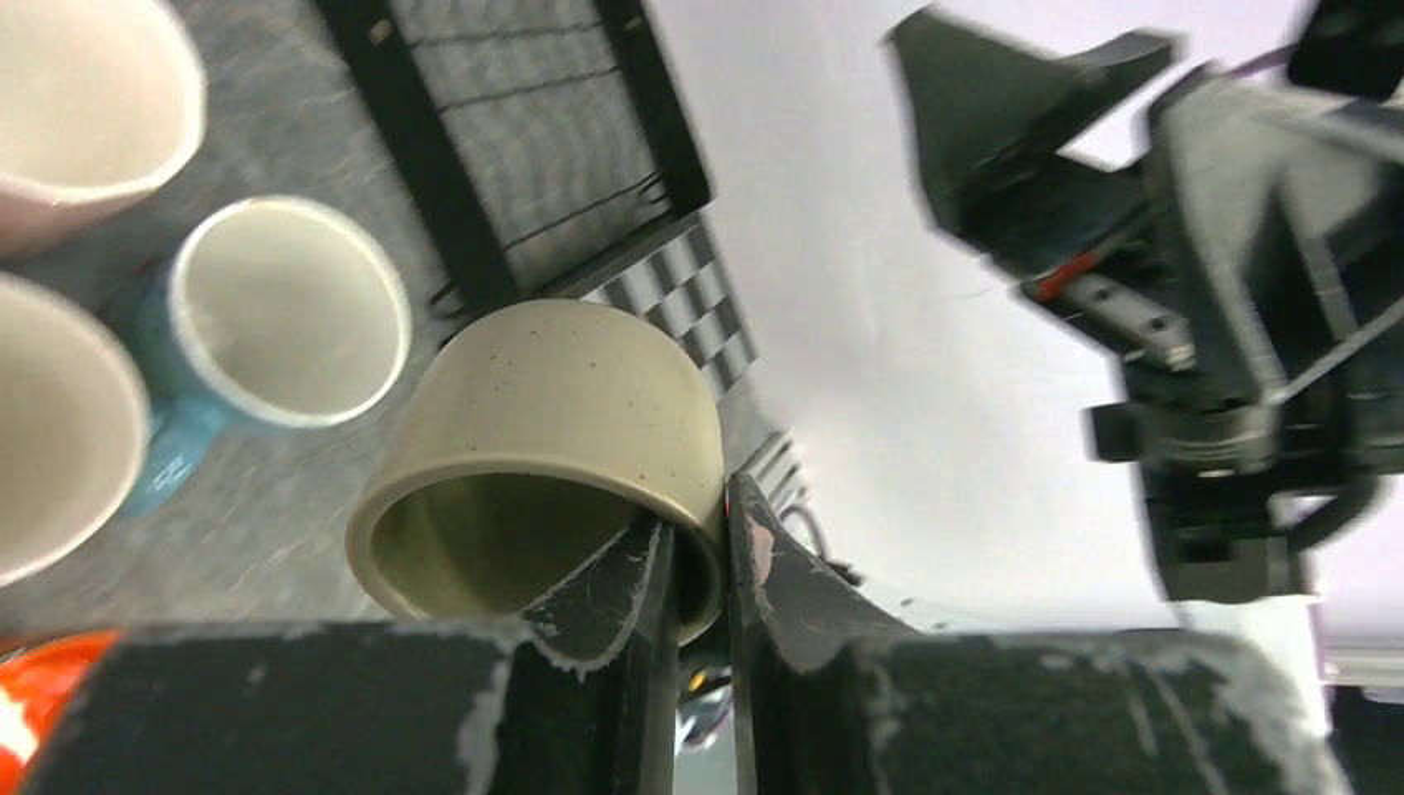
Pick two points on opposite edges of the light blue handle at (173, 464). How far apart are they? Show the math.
Real size ≈ 3.4 cm
Endpoints: (162, 502), (194, 397)
Apparent size = sqrt((194 - 162)^2 + (502 - 397)^2) = 110 px
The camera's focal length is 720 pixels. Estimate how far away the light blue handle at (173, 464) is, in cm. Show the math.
Distance from the camera = focal length * real size / apparent size = 720 * 3.4 / 110 = 22.3 cm
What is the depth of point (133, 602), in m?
0.28
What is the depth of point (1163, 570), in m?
0.31
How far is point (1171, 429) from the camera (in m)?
0.27
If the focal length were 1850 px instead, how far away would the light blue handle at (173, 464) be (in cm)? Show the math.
Distance from the camera = focal length * real size / apparent size = 1850 * 3.4 / 110 = 57.2 cm
